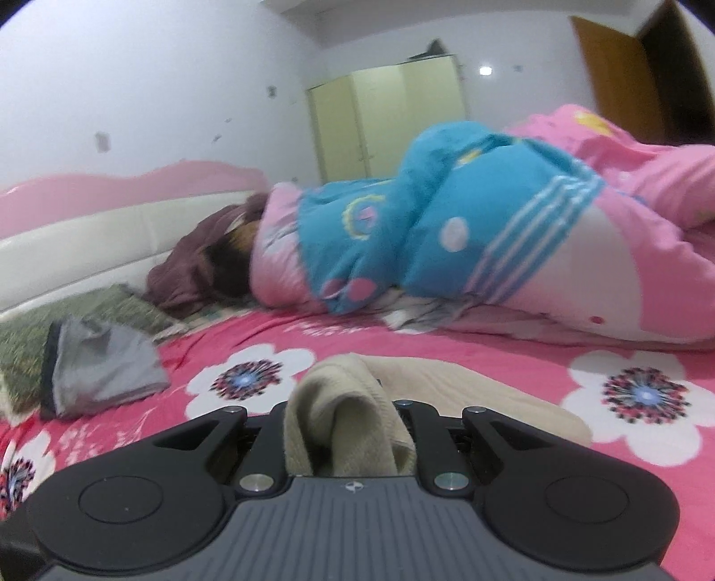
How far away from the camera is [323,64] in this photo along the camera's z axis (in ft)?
7.499

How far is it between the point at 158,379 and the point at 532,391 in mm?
632

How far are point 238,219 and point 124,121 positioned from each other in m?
0.688

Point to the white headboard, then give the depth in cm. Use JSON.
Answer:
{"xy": [90, 233], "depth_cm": 78.7}

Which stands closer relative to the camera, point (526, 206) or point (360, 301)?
point (526, 206)

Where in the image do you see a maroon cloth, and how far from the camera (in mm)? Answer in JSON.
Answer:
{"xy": [187, 267], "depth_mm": 911}

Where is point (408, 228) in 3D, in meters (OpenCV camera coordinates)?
(0.101, -0.147, 0.618)

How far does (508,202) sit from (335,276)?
38.6cm

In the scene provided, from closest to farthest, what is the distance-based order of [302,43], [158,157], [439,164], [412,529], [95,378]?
[412,529]
[95,378]
[439,164]
[158,157]
[302,43]

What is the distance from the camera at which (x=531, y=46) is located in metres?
1.659

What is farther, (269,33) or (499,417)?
(269,33)

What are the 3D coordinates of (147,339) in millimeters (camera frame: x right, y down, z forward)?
(-486, 79, 671)

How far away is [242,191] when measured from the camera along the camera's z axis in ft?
4.780

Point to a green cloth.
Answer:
(27, 339)

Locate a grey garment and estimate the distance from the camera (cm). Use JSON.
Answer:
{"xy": [103, 362], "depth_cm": 52.1}

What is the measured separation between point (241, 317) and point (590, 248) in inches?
32.41

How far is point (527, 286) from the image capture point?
43.3 centimetres

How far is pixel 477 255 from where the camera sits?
478 mm

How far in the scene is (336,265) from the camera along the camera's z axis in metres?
0.698

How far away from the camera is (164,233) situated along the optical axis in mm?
1048

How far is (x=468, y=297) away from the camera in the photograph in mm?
560

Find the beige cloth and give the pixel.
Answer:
(344, 402)
